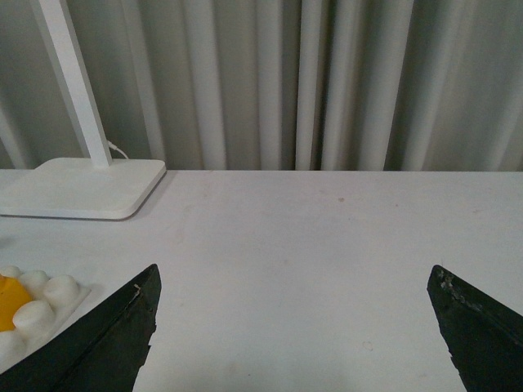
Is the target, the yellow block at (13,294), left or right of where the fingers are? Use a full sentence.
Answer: In this image, the yellow block at (13,294) sits on the gripper's left.
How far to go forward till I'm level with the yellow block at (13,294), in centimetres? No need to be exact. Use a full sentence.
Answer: To be level with the yellow block at (13,294), the gripper must still advance 12 centimetres.
